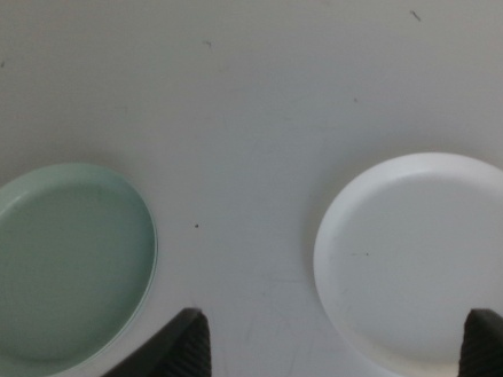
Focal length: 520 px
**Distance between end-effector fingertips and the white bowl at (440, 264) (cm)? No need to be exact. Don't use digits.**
thirty-one centimetres

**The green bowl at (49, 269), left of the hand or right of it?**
left

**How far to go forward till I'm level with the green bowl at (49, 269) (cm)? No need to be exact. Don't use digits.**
thirty centimetres

